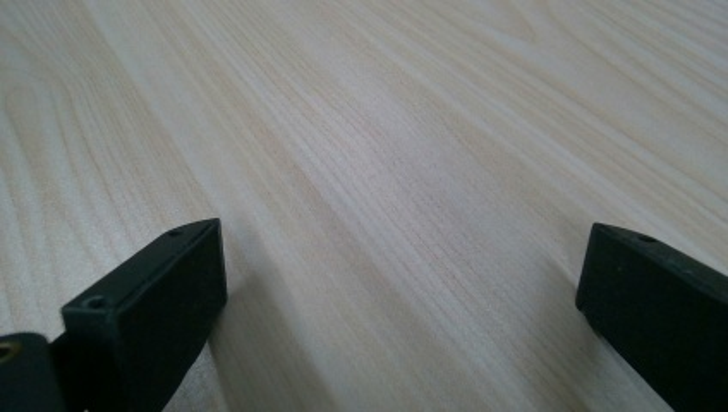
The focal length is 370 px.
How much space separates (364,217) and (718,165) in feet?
0.36

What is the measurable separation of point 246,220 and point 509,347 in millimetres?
78

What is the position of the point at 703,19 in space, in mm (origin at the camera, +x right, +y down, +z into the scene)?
(133, -73, 146)

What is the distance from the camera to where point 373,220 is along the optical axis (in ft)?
0.35

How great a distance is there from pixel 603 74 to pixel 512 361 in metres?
0.11

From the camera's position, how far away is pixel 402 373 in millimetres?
89

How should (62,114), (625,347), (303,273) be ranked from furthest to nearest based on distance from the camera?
(62,114), (303,273), (625,347)

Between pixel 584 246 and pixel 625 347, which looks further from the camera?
pixel 584 246

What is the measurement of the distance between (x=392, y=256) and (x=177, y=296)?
5.6 cm

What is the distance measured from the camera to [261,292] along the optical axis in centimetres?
9.8

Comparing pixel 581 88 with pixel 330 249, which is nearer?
pixel 330 249

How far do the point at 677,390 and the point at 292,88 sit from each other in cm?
12.7

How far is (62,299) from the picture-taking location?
9.8 centimetres

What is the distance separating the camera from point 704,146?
0.12 meters

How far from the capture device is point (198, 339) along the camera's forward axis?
7.0cm

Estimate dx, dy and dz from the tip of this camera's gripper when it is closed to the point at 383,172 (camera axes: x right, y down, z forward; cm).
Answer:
(-0.3, -1.7, 0.3)

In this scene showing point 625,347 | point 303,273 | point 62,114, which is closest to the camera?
point 625,347

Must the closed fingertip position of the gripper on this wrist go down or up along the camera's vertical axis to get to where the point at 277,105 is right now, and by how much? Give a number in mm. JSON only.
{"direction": "up", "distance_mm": 41}

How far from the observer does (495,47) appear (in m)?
0.14

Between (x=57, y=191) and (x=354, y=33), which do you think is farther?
(x=354, y=33)

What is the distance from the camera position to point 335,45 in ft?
0.46

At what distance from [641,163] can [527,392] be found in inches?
3.14

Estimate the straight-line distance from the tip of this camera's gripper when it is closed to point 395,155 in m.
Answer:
0.02

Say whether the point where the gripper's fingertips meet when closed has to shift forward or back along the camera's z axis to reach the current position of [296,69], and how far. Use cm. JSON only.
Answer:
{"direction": "forward", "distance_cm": 2.3}

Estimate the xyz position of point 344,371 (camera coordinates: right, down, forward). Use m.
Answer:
(-0.005, 0.040, 0.089)

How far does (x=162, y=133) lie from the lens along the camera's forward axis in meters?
0.12

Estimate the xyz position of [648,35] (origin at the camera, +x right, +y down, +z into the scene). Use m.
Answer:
(0.110, -0.066, 0.143)
